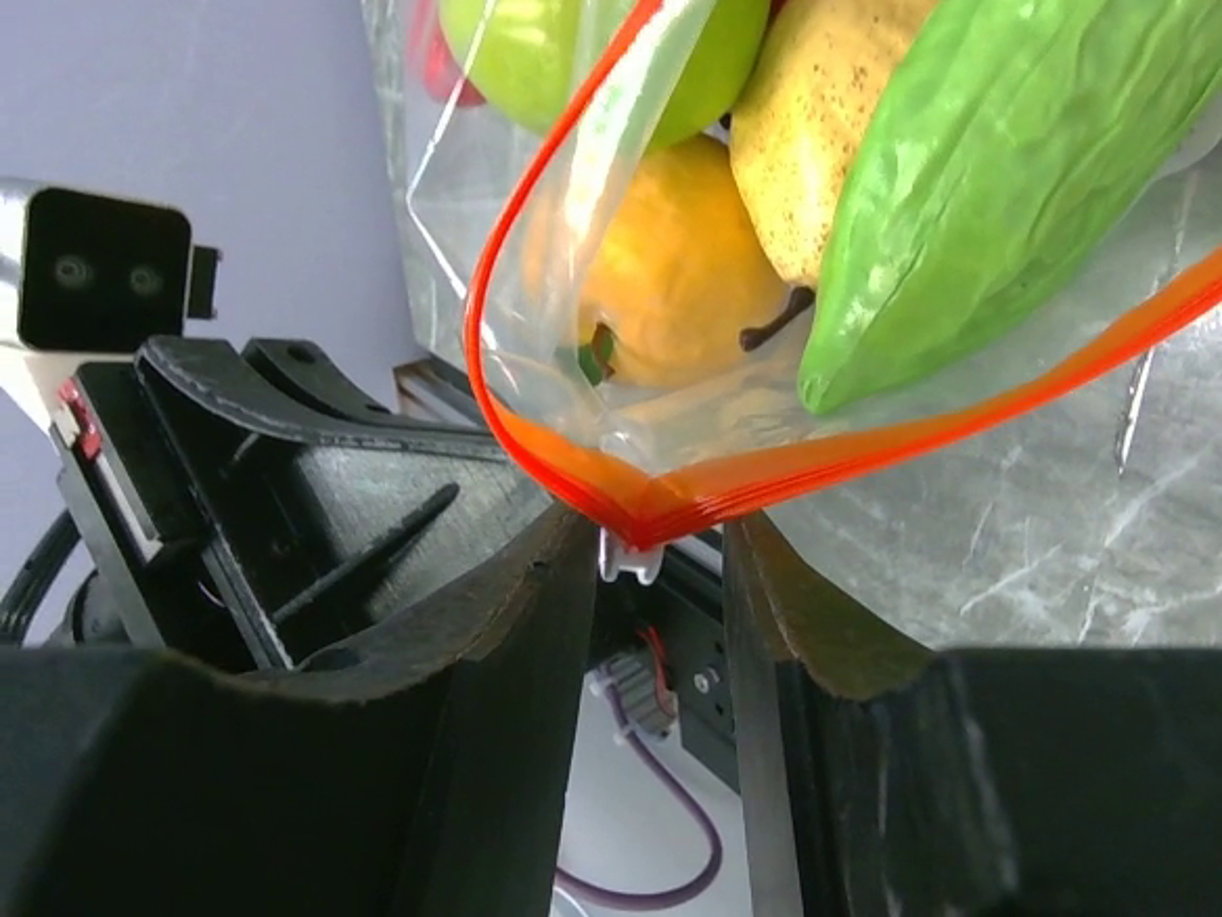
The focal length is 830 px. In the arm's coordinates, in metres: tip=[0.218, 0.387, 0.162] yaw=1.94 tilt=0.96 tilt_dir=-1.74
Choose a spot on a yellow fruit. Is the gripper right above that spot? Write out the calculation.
Yellow fruit: at (833, 47)
Spot straight below the gripper: (1076, 334)
Error right in the picture ~ -0.021 m
Error up in the picture ~ 0.076 m
Picture right, in the arm's axes = (cos(yaw), sin(yaw)) = (cos(1.94), sin(1.94)) = (-0.361, 0.933)
Picture up, in the arm's axes = (-sin(yaw), cos(yaw)) = (-0.933, -0.361)
Move = error right * picture right + error up * picture up = -0.021 * (-0.361, 0.933) + 0.076 * (-0.933, -0.361) = (-0.063, -0.047) m
Goal = tip + move = (0.218, 0.387) + (-0.063, -0.047) = (0.155, 0.340) m
Length of the move = sqrt((-0.063)**2 + (-0.047)**2) = 0.079 m
Lined up (within 0.02 m)? 0.079 >= 0.02, so no
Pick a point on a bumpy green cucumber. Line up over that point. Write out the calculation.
Bumpy green cucumber: at (1080, 38)
Spot straight below the gripper: (1076, 334)
Error right in the picture ~ 0.037 m
Error up in the picture ~ 0.078 m
Picture right, in the arm's axes = (cos(yaw), sin(yaw)) = (cos(1.94), sin(1.94)) = (-0.361, 0.933)
Picture up, in the arm's axes = (-sin(yaw), cos(yaw)) = (-0.933, -0.361)
Move = error right * picture right + error up * picture up = 0.037 * (-0.361, 0.933) + 0.078 * (-0.933, -0.361) = (-0.086, 0.006) m
Goal = tip + move = (0.218, 0.387) + (-0.086, 0.006) = (0.132, 0.393) m
Length of the move = sqrt((-0.086)**2 + 0.006**2) = 0.086 m
Lined up to begin with (within 0.02 m)? 0.086 >= 0.02, so no
